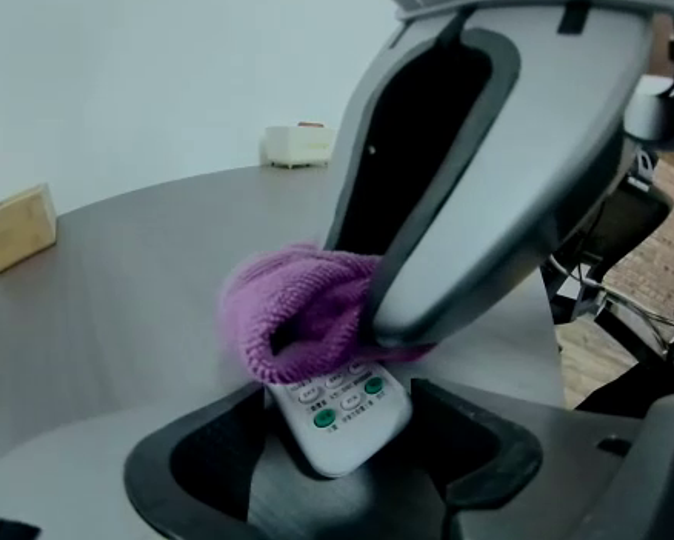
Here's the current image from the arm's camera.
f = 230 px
- What's the 3D distance the spot at 405,245 to the spot at 322,293? I need it in cm. Round it. Digits only.
= 3
- So how far away from us is the spot at 322,293 in this picture? I need it in cm. Round it. Digits only.
= 7
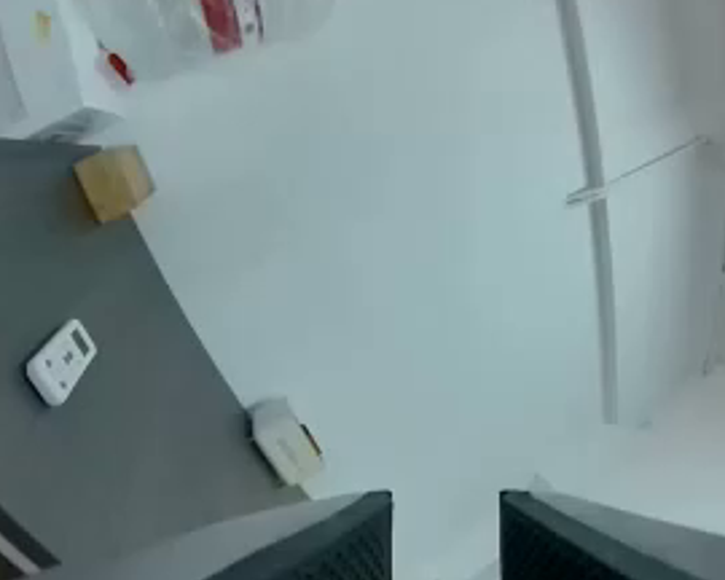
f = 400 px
- What's the 3D distance the spot at 565,465 to the spot at 594,119? I need it in cm. Round it. Digits only.
= 159
- So how far away from us is the spot at 468,84 in this picture? I need it in cm. Round it. Digits only.
= 104
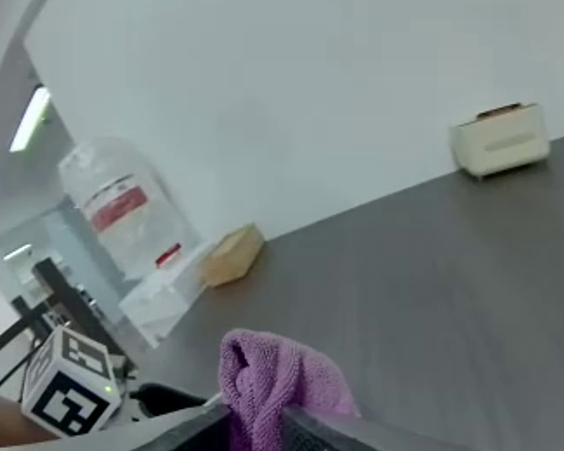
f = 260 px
- What's the 3D distance the spot at 120,84 to the spot at 321,172? I need it in cm. Round it. Digits only.
= 74
- So how far away from us is the spot at 384,59 in this picture? I need it in cm. Round it. Digits only.
= 61
